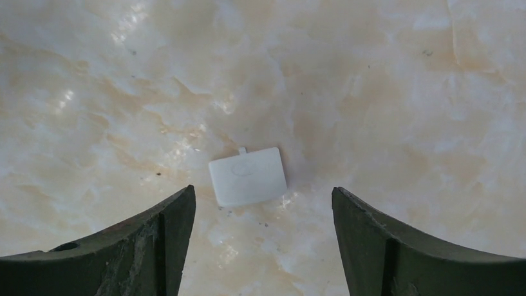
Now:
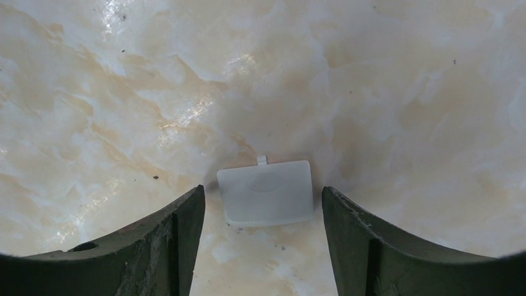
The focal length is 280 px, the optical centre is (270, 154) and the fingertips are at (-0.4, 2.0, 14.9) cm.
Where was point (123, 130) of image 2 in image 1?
[132, 137]
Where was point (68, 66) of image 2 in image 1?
[90, 91]
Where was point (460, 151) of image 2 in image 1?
[386, 130]
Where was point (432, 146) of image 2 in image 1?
[366, 127]
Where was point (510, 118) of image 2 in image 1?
[415, 103]
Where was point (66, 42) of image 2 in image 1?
[90, 73]
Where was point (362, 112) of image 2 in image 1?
[312, 107]
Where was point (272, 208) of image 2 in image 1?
[253, 189]
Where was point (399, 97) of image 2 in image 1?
[336, 94]
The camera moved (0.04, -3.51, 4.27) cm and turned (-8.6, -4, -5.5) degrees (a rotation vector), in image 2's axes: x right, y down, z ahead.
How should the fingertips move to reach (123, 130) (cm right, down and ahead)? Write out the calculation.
Match in image 1: (132, 137)
Lens distortion: small
Without the rotation = (132, 137) rotated by (8.6, 4, 5.5) degrees = (157, 83)
Parallax in y = 83 - 130 = -47 px
Pixels from centre = 83 - 154 = -71 px
Depth = (focal length * move down - pixels from centre * move ahead) / parallax = (280 * (-3.51) - (-71) * 4.27) / (-47) = (-982.8 - (-303.17)) / (-47) = -679.63 / (-47) = 14.5 cm
Right of the camera = (x - centre x) * depth / focal length = (123 - 270) * 14.5 / 280 = -7.6 cm
Down from the camera = (y - centre y) * depth / focal length = (130 - 154) * 14.5 / 280 = -1.2 cm
From the fingertips = (right, down, depth) - fingertips = (-7.6, -1.2, 14.5) - (-0.4, 2.0, 14.9) = (-7.2, -3.2, -0.4) cm
Is that point where the fingertips would close? no
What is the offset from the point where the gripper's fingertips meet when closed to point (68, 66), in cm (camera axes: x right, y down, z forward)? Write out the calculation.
Match in image 1: (90, 91)
Lens distortion: small
Without the rotation = (90, 91) rotated by (8.6, 4, 5.5) degrees = (117, 32)
Parallax in x = 117 - 68 = 49 px
Pixels from centre = 117 - 270 = -153 px
Depth = (focal length * move right - pixels from centre * move ahead) / parallax = (280 * 0.04 - (-153) * 4.27) / 49 = (11.2 - (-653.31)) / 49 = 664.51 / 49 = 13.6 cm
Right of the camera: about -10.0 cm
Down from the camera: about -4.3 cm
From the fingertips = (right, down, depth) - fingertips = (-10.0, -4.3, 13.6) - (-0.4, 2.0, 14.9) = (-9.6, -6.3, -1.3) cm
Is that point where the fingertips would close? no
